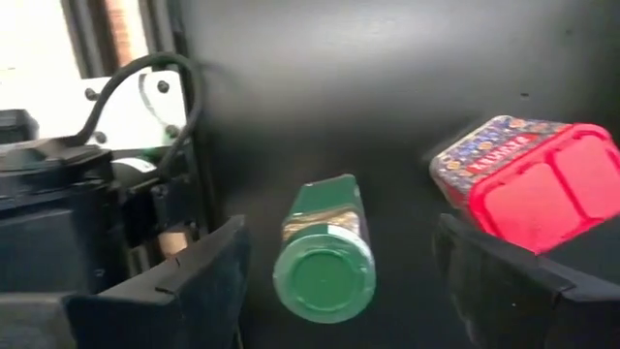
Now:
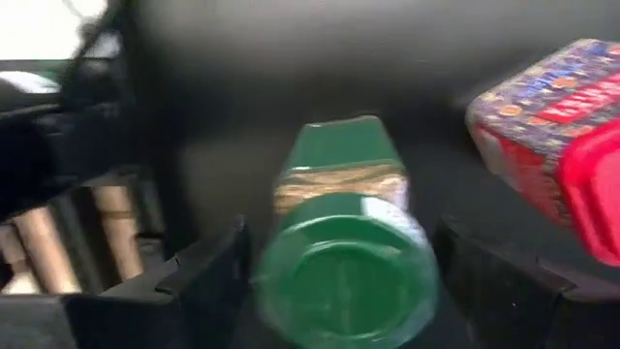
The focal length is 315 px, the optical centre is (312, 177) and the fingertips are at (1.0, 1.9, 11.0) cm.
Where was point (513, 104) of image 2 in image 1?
[456, 160]
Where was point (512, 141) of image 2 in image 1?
[451, 186]
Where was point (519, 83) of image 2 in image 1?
[460, 146]
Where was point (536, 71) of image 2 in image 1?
[470, 137]
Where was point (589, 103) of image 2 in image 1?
[492, 160]
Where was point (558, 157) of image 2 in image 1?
[469, 195]
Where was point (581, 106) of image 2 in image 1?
[488, 162]
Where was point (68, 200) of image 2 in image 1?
[143, 246]
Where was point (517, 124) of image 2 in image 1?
[454, 175]
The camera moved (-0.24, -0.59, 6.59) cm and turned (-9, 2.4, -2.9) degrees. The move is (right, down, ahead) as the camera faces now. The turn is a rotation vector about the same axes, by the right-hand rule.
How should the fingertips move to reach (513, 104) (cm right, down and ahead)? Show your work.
Same point in image 1: (456, 160)
Lens distortion: small
Corrected for the turn = (456, 160) rotated by (9, -2.4, 2.9) degrees = (445, 117)
Disparity in x = 445 - 513 = -68 px
Pixels from centre = 445 - 312 = 133 px
Depth = (focal length * move right - pixels from centre * move ahead) / disparity = (315 * (-0.24) - 133 * 6.59) / (-68) = (-75.6 - 876.47) / (-68) = -952.07 / (-68) = 14.0 cm
Right of the camera ≈ 9.1 cm
Down from the camera ≈ -3.3 cm
From the fingertips = (right, down, depth) - fingertips = (9.1, -3.3, 14.0) - (1.0, 1.9, 11.0) = (8.1, -5.2, 3.0) cm
Would closing now pinch that exact spot? no
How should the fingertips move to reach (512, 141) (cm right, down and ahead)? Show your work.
Same point in image 1: (451, 186)
Lens distortion: small
Corrected for the turn = (451, 186) rotated by (9, -2.4, 2.9) degrees = (437, 143)
Disparity in x = 437 - 512 = -75 px
Pixels from centre = 437 - 312 = 125 px
Depth = (focal length * move right - pixels from centre * move ahead) / disparity = (315 * (-0.24) - 125 * 6.59) / (-75) = (-75.6 - 823.75) / (-75) = -899.35 / (-75) = 12.0 cm
Right of the camera = (x - centre x) * depth / focal length = (512 - 312) * 12.0 / 315 = 7.6 cm
Down from the camera = (y - centre y) * depth / focal length = (141 - 177) * 12.0 / 315 = -1.4 cm
From the fingertips = (right, down, depth) - fingertips = (7.6, -1.4, 12.0) - (1.0, 1.9, 11.0) = (6.6, -3.3, 1.0) cm
Would closing now pinch that exact spot? no
